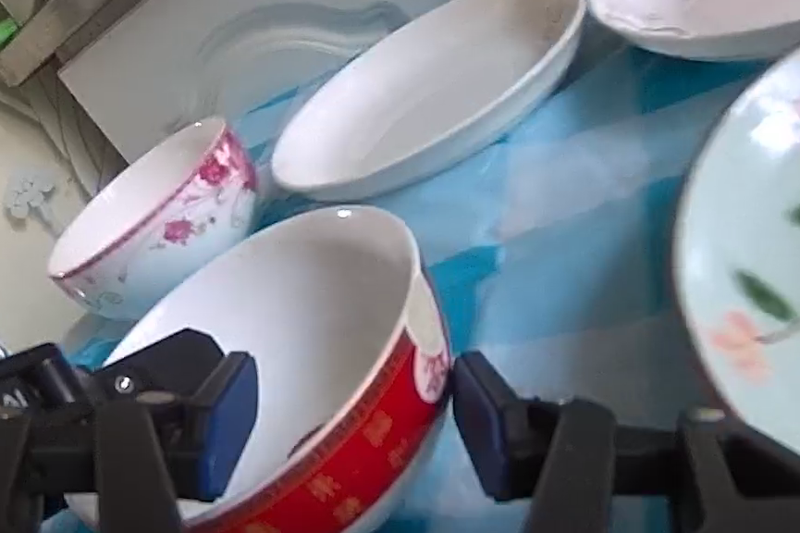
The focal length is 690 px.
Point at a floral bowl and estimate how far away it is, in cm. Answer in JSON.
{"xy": [183, 203], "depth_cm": 29.9}
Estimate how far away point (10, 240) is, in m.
0.624
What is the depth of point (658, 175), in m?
0.209
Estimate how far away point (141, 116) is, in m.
0.621
